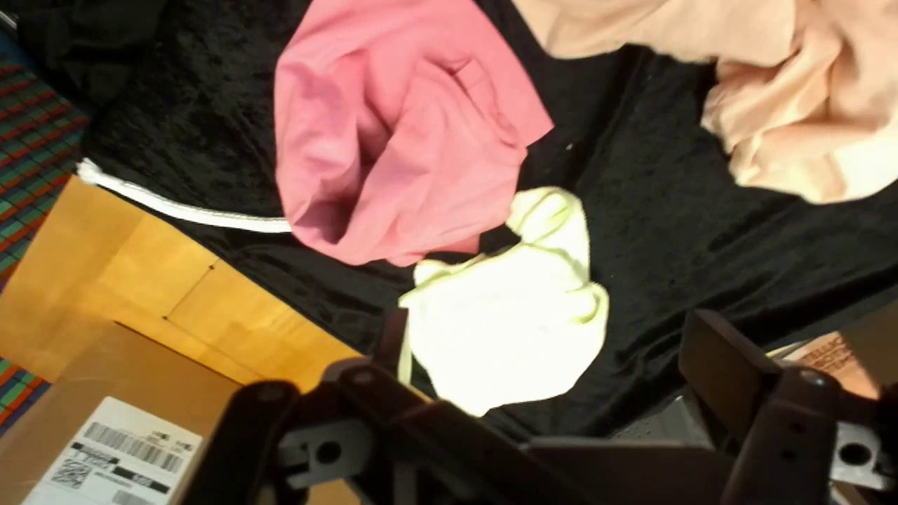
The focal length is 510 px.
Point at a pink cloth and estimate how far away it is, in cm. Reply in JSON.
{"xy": [410, 113], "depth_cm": 35.6}
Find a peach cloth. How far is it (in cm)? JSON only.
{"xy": [800, 116], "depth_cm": 32.0}
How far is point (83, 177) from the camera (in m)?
0.452
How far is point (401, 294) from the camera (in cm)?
51.1
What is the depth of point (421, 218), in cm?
38.3
